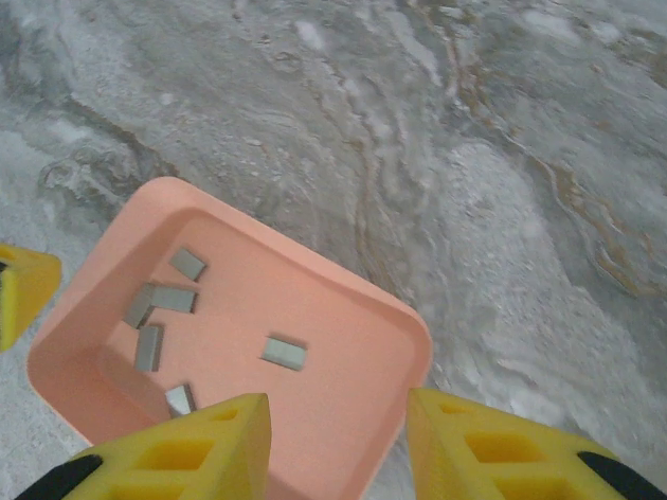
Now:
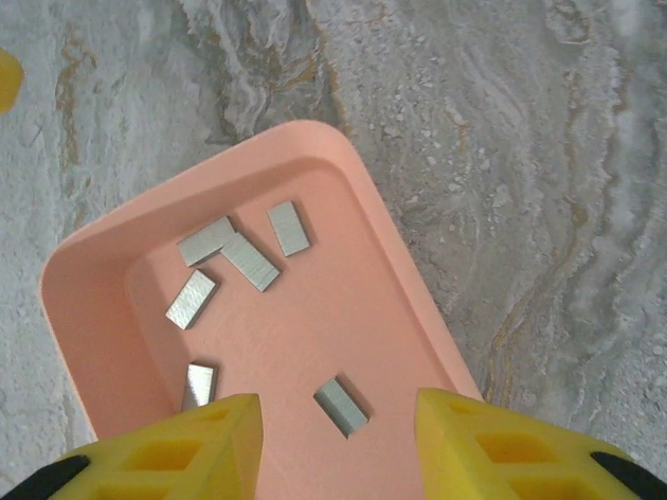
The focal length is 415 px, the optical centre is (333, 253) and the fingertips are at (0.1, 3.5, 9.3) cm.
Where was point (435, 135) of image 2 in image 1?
[249, 158]
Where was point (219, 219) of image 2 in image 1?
[143, 288]
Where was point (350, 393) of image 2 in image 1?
[285, 340]
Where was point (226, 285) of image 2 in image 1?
[167, 325]
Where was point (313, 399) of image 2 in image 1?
[263, 360]
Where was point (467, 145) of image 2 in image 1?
[270, 152]
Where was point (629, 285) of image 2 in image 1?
[413, 161]
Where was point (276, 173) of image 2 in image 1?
[162, 235]
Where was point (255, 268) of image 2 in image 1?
[179, 300]
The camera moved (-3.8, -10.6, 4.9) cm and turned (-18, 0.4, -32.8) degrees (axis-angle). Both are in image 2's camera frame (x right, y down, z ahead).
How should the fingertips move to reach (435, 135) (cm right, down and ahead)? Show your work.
Same point in image 1: (249, 158)
Lens distortion: small
Corrected for the turn = (249, 158) rotated by (18, -0.4, 32.8) degrees = (348, -26)
Parallax in y = -26 - 135 = -161 px
Pixels from centre = -26 - 253 = -279 px
Depth = (focal length × move down - pixels from centre × move ahead) / parallax = (415 × (-10.6) - (-279) × 4.9) / (-161) = (-4399 - (-1367.1)) / (-161) = -3031.9 / (-161) = 18.8 cm
Right of the camera = (x - centre x) × depth / focal length = (435 - 333) × 18.8 / 415 = 4.6 cm
Down from the camera = (y - centre y) × depth / focal length = (135 - 253) × 18.8 / 415 = -5.3 cm
From the fingertips = (right, down, depth) - fingertips = (4.6, -5.3, 18.8) - (0.1, 3.5, 9.3) = (4.5, -8.8, 9.5) cm
If I closed now, would that point be between the fingertips? no
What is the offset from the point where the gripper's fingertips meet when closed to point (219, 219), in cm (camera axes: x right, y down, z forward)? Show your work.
Same point in image 1: (143, 288)
Lens distortion: small
Corrected for the turn = (143, 288) rotated by (18, -0.4, 32.8) degrees = (177, 44)
Parallax in y = 44 - 219 = -175 px
Pixels from centre = 44 - 253 = -209 px
Depth = (focal length × move down - pixels from centre × move ahead) / parallax = (415 × (-10.6) - (-209) × 4.9) / (-175) = (-4399 - (-1024.1)) / (-175) = -3374.9 / (-175) = 19.3 cm
Right of the camera = (x - centre x) × depth / focal length = (219 - 333) × 19.3 / 415 = -5.3 cm
Down from the camera = (y - centre y) × depth / focal length = (219 - 253) × 19.3 / 415 = -1.6 cm
From the fingertips = (right, down, depth) - fingertips = (-5.3, -1.6, 19.3) - (0.1, 3.5, 9.3) = (-5.4, -5.1, 10.0) cm
If I closed now, would that point be between the fingertips? no
